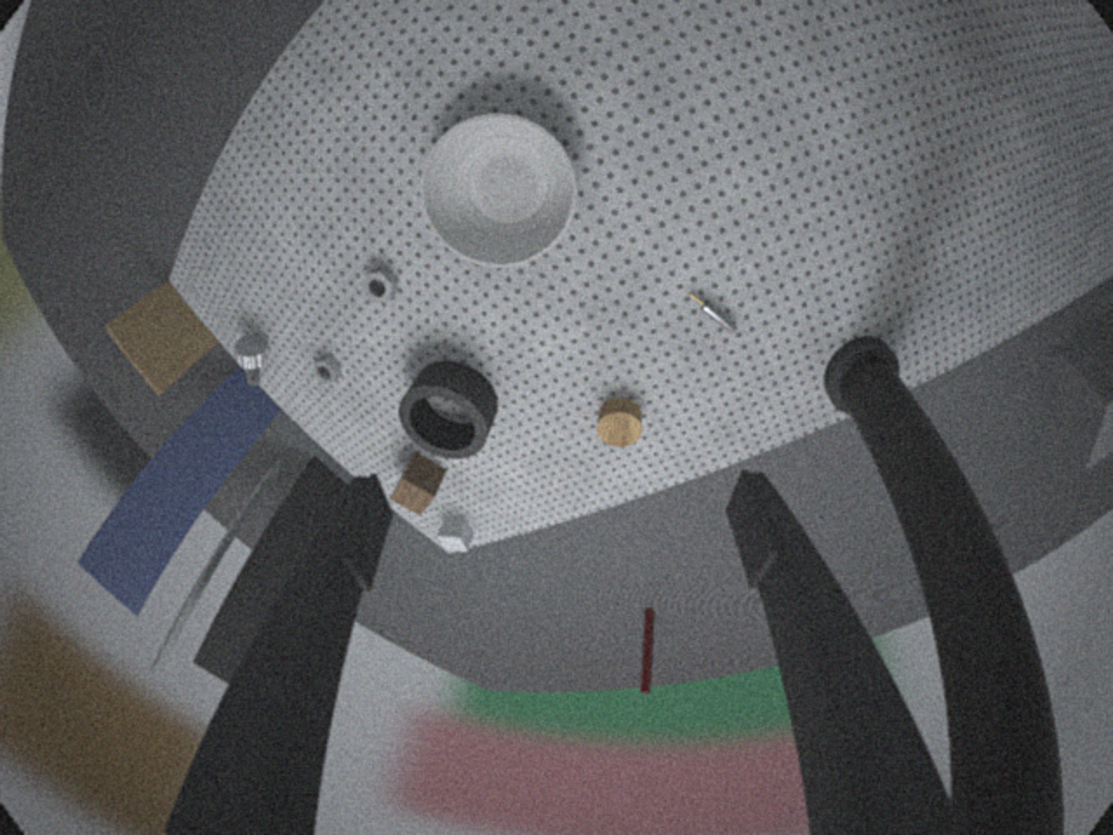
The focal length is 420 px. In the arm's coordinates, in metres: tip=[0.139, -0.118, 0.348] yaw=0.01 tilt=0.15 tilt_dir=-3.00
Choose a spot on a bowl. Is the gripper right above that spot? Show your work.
Bowl: at (498, 190)
Where the gripper would land: (606, 229)
Offset right in the picture ≈ -0.091 m
Offset up in the picture ≈ 0.034 m
Picture right, in the arm's axes = (cos(yaw), sin(yaw)) = (cos(0.01), sin(0.01)) = (1.000, 0.010)
Picture up, in the arm's axes = (-sin(yaw), cos(yaw)) = (-0.010, 1.000)
Move = offset right · picture right + offset up · picture up = -0.091 · (1.000, 0.010) + 0.034 · (-0.010, 1.000) = (-0.091, 0.033) m
New position = tip + move = (0.139, -0.118) + (-0.091, 0.033) = (0.048, -0.085) m
Distance to move = √((-0.091)² + 0.033²) = 0.097 m
Lined up (within 0.02 m)? 0.097 ≥ 0.02, so no
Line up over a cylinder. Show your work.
Cylinder: at (619, 421)
Where the gripper would land: (606, 229)
Offset right in the picture ≈ 0.024 m
Offset up in the picture ≈ -0.189 m
Picture right, in the arm's axes = (cos(yaw), sin(yaw)) = (cos(0.01), sin(0.01)) = (1.000, 0.010)
Picture up, in the arm's axes = (-sin(yaw), cos(yaw)) = (-0.010, 1.000)
Move = offset right · picture right + offset up · picture up = 0.024 · (1.000, 0.010) + (-0.189) · (-0.010, 1.000) = (0.026, -0.189) m
New position = tip + move = (0.139, -0.118) + (0.026, -0.189) = (0.165, -0.307) m
Distance to move = √(0.026² + (-0.189)²) = 0.191 m
Lined up already (within 0.02 m)? 0.191 ≥ 0.02, so no
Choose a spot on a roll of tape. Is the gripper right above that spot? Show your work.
Roll of tape: at (440, 428)
Where the gripper would land: (606, 229)
Offset right in the picture ≈ -0.180 m
Offset up in the picture ≈ -0.229 m
Picture right, in the arm's axes = (cos(yaw), sin(yaw)) = (cos(0.01), sin(0.01)) = (1.000, 0.010)
Picture up, in the arm's axes = (-sin(yaw), cos(yaw)) = (-0.010, 1.000)
Move = offset right · picture right + offset up · picture up = -0.180 · (1.000, 0.010) + (-0.229) · (-0.010, 1.000) = (-0.178, -0.231) m
New position = tip + move = (0.139, -0.118) + (-0.178, -0.231) = (-0.039, -0.349) m
Distance to move = √((-0.178)² + (-0.231)²) = 0.292 m
Lined up (within 0.02 m)? 0.292 ≥ 0.02, so no
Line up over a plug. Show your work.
Plug: at (715, 313)
Where the gripper would land: (606, 229)
Offset right in the picture ≈ 0.102 m
Offset up in the picture ≈ -0.066 m
Picture right, in the arm's axes = (cos(yaw), sin(yaw)) = (cos(0.01), sin(0.01)) = (1.000, 0.010)
Picture up, in the arm's axes = (-sin(yaw), cos(yaw)) = (-0.010, 1.000)
Move = offset right · picture right + offset up · picture up = 0.102 · (1.000, 0.010) + (-0.066) · (-0.010, 1.000) = (0.103, -0.065) m
New position = tip + move = (0.139, -0.118) + (0.103, -0.065) = (0.242, -0.183) m
Distance to move = √(0.103² + (-0.065)²) = 0.122 m
Lined up already (within 0.02 m)? 0.122 ≥ 0.02, so no
